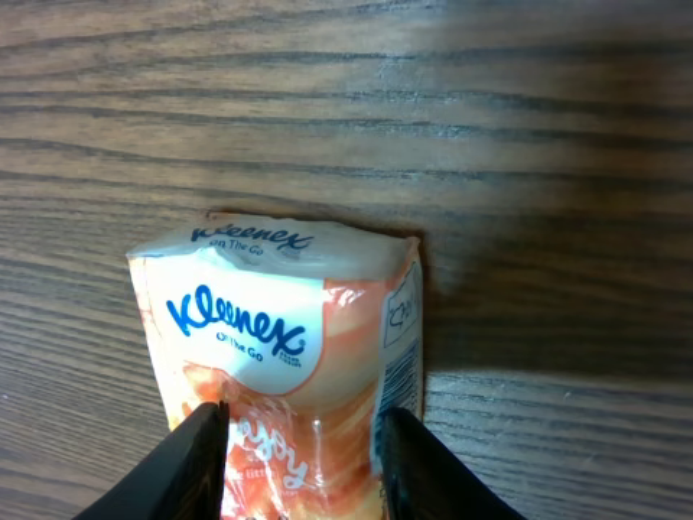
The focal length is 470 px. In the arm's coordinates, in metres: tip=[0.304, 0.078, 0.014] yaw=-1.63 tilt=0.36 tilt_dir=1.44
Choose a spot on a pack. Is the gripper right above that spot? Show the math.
Pack: at (279, 325)
Spot straight below the gripper: (303, 430)
Error right in the image ~ -0.004 m
Error up in the image ~ 0.027 m
Image right, in the arm's axes = (cos(yaw), sin(yaw)) = (cos(-1.63), sin(-1.63)) = (-0.059, -0.998)
Image up, in the arm's axes = (-sin(yaw), cos(yaw)) = (0.998, -0.059)
Move = error right * image right + error up * image up = -0.004 * (-0.059, -0.998) + 0.027 * (0.998, -0.059) = (0.027, 0.002) m
New position = tip + move = (0.304, 0.078) + (0.027, 0.002) = (0.331, 0.080) m
Length of the move = sqrt(0.027**2 + 0.002**2) = 0.027 m
Lined up (within 0.02 m)? 0.027 >= 0.02, so no
